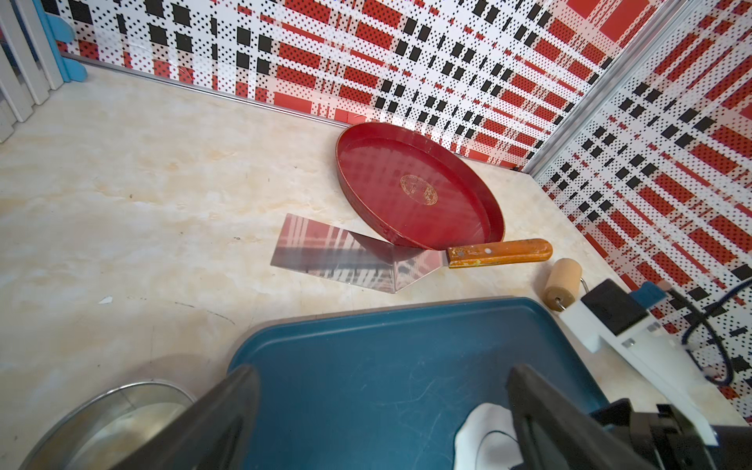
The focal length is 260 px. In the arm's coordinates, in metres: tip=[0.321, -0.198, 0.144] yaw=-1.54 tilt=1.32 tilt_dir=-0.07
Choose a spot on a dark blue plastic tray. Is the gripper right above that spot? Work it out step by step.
Dark blue plastic tray: at (374, 384)
Spot straight below the gripper: (308, 453)
Gap right in the picture ≈ 0.044 m
Gap up in the picture ≈ 0.045 m
Picture right, in the arm's axes = (cos(yaw), sin(yaw)) = (cos(-1.54), sin(-1.54)) = (0.031, -1.000)
Picture up, in the arm's axes = (-sin(yaw), cos(yaw)) = (1.000, 0.031)
Move = gap right × picture right + gap up × picture up = 0.044 × (0.031, -1.000) + 0.045 × (1.000, 0.031) = (0.046, -0.043) m
Target = tip + move = (0.321, -0.198) + (0.046, -0.043) = (0.367, -0.241) m
Distance to move = √(0.046² + (-0.043)²) = 0.063 m
Lined up (within 0.02 m)? 0.063 ≥ 0.02, so no
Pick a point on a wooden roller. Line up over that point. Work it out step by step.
Wooden roller: at (562, 286)
Spot straight below the gripper: (308, 453)
Gap right in the picture ≈ 0.311 m
Gap up in the picture ≈ 0.189 m
Picture right, in the arm's axes = (cos(yaw), sin(yaw)) = (cos(-1.54), sin(-1.54)) = (0.031, -1.000)
Picture up, in the arm's axes = (-sin(yaw), cos(yaw)) = (1.000, 0.031)
Move = gap right × picture right + gap up × picture up = 0.311 × (0.031, -1.000) + 0.189 × (1.000, 0.031) = (0.199, -0.305) m
Target = tip + move = (0.321, -0.198) + (0.199, -0.305) = (0.520, -0.503) m
Distance to move = √(0.199² + (-0.305)²) = 0.364 m
Lined up before the move (within 0.02 m)? 0.364 ≥ 0.02, so no
